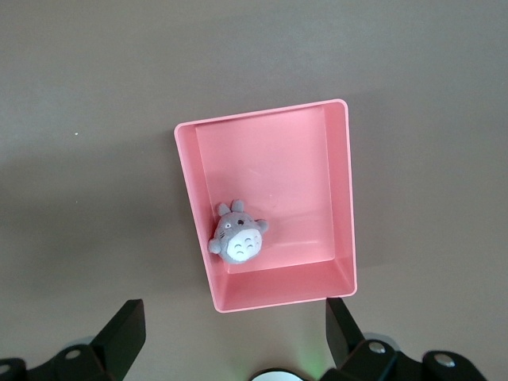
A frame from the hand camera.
Does the straight-line distance between the gripper's fingertips and the small grey plush toy exceed 20 cm?
Yes
Lateral avoidance of the pink bin near (281,160): which direction should the gripper move?
left
To get the small grey plush toy onto the pink bin near (281,160), is the required image direction down or up?
up
